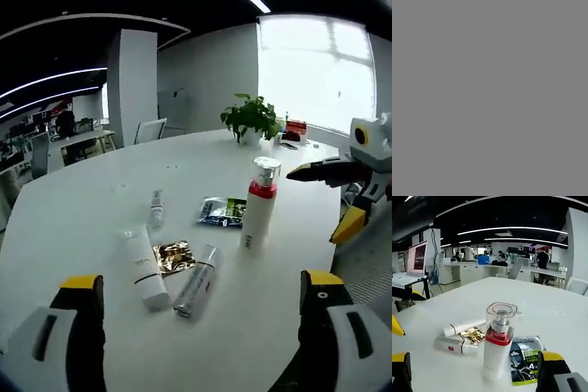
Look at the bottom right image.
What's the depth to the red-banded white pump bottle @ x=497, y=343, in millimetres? About 141mm
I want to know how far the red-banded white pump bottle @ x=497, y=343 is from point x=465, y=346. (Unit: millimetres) About 140mm
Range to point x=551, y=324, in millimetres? About 387mm
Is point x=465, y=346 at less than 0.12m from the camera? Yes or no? No
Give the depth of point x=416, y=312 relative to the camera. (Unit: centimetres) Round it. About 44cm
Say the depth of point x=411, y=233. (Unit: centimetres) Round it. About 50cm
